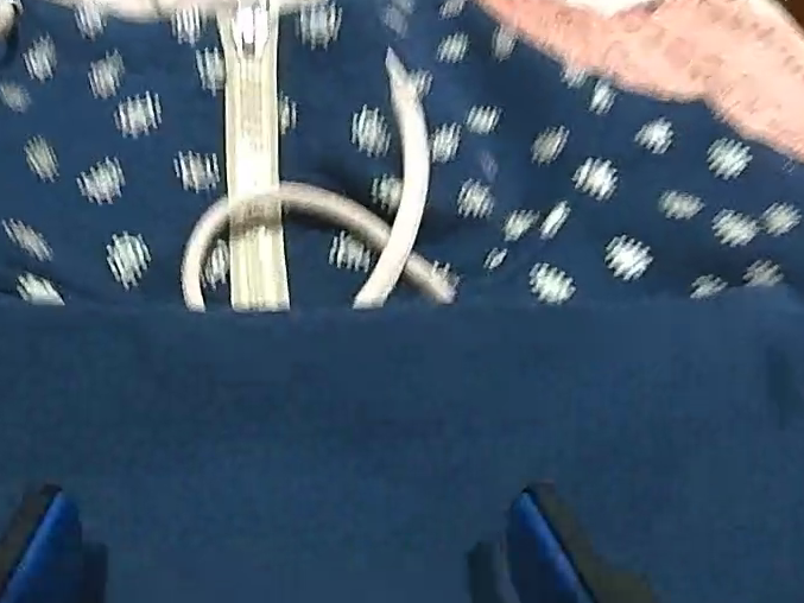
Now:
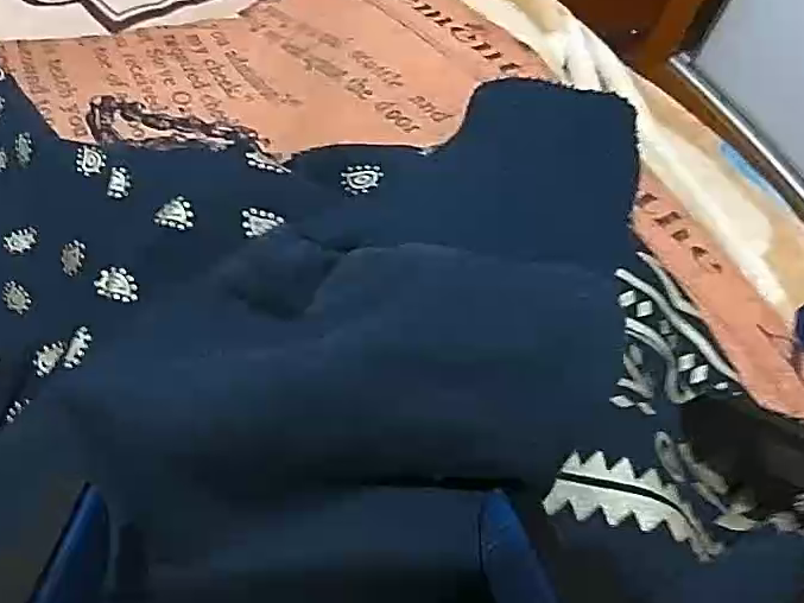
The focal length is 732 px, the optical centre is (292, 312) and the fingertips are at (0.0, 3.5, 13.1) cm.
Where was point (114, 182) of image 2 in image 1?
[598, 98]
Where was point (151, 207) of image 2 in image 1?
[629, 128]
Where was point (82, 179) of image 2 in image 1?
[562, 87]
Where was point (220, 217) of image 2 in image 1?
[691, 156]
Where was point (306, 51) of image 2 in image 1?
[690, 62]
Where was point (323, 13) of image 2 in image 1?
[702, 36]
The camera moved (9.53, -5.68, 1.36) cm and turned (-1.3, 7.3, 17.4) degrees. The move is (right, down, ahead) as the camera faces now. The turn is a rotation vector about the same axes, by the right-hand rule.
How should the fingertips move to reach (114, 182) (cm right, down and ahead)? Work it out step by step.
In image 1: (598, 98)
Lens distortion: too large to triangulate
Depth by eye ≈ 20.3 cm
Right of the camera ≈ -5.1 cm
Down from the camera ≈ -3.7 cm
From the fingertips = (right, down, depth) − fingertips = (-5.1, -3.7, 20.3) − (0.0, 3.5, 13.1) = (-5.1, -7.2, 7.2) cm
Would the fingertips close on that exact spot? no
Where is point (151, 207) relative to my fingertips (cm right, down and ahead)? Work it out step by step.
In image 1: (629, 128)
Lens distortion: too large to triangulate
Depth by eye ≈ 19.6 cm
Right of the camera ≈ -3.9 cm
Down from the camera ≈ -2.9 cm
From the fingertips = (right, down, depth) − fingertips = (-3.9, -2.9, 19.6) − (0.0, 3.5, 13.1) = (-3.9, -6.4, 6.5) cm
Would the fingertips close on that exact spot? no
